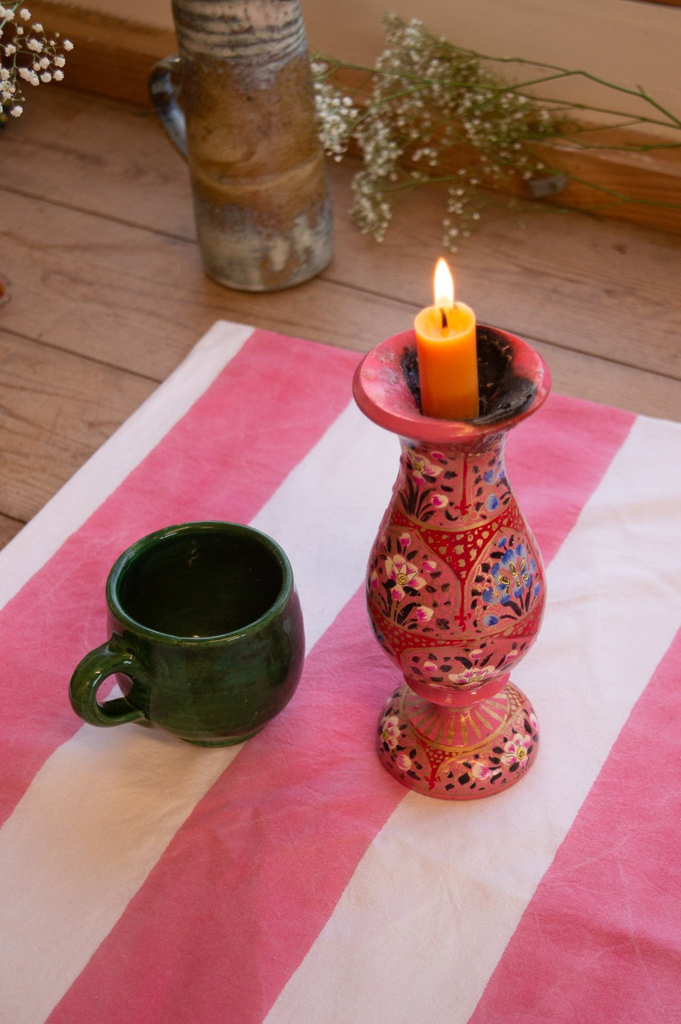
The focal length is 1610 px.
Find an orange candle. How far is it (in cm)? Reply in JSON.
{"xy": [447, 353], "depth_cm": 62.8}
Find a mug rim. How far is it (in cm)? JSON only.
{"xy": [197, 530], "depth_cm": 76.8}
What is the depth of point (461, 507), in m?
0.67
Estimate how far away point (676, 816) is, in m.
0.74
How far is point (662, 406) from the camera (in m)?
1.00
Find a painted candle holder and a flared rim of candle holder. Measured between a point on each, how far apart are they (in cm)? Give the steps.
Painted candle holder: pixel (456, 576), depth ≈ 67.2 cm
Flared rim of candle holder: pixel (402, 392), depth ≈ 65.5 cm
Offset in the image plane ≈ 7.9 cm
Depth offset = 67.2 - 65.5 = 1.7 cm
Total distance = sqrt(offset in the image plane^2 + depth offset^2) = sqrt(7.9^2 + 1.7^2) = 8.1 cm
